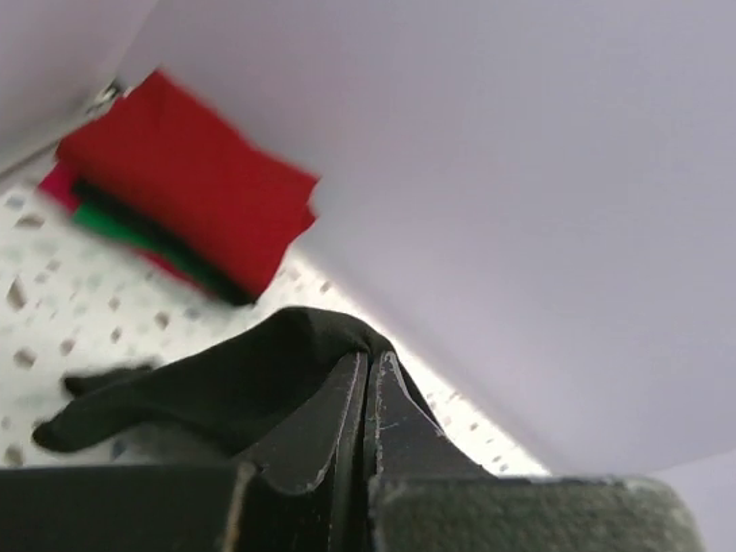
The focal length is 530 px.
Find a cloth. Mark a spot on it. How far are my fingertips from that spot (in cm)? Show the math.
Where the fingertips would meet: at (369, 361), depth ≈ 14.8 cm
Cloth: at (161, 151), depth ≈ 60.0 cm
Ahead = object depth - fingertip depth = 60.0 - 14.8 = 45.2 cm
Right of the fingertips ≈ -26.4 cm
Down from the fingertips ≈ -16.5 cm
Total distance = sqrt(ahead^2 + right^2 + down^2) = sqrt(45.2^2 + (-26.4)^2 + (-16.5)^2) = 54.9 cm
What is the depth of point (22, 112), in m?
0.591
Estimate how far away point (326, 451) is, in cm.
7.9
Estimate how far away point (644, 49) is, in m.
0.595
